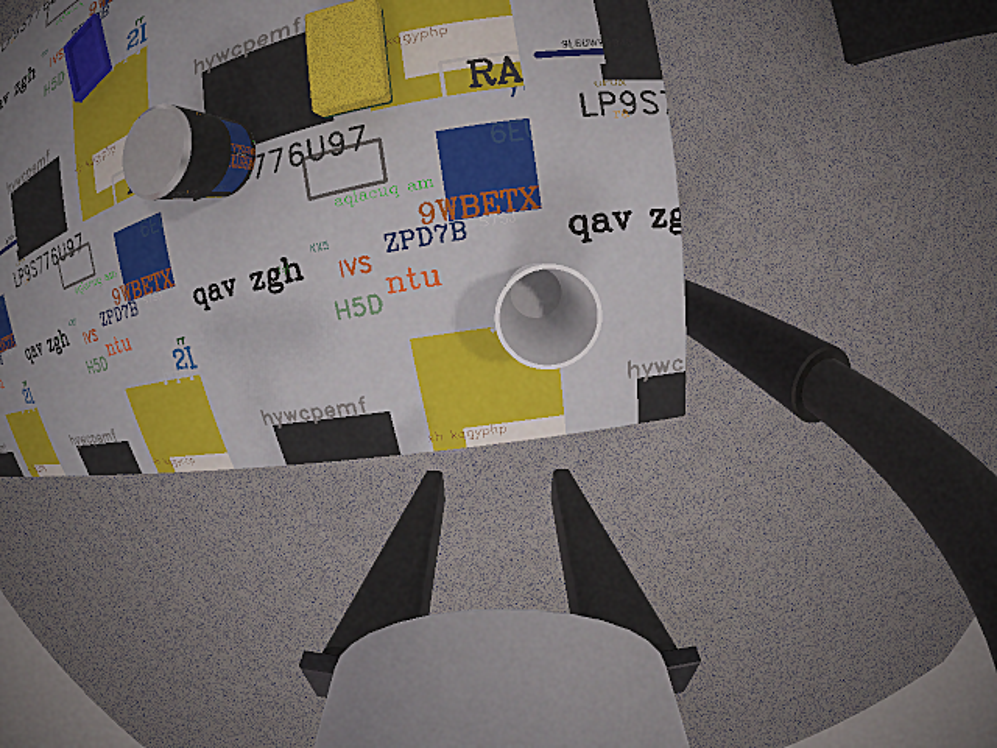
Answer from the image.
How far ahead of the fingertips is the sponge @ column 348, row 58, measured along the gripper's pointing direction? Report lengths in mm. 213 mm.
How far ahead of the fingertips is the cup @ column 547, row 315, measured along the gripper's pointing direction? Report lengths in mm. 231 mm.
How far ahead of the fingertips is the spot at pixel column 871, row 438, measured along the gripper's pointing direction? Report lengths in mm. 91 mm.
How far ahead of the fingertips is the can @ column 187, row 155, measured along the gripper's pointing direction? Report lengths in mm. 133 mm.
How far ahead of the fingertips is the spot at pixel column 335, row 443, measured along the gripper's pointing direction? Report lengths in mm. 231 mm.
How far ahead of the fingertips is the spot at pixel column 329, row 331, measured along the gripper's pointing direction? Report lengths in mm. 235 mm.
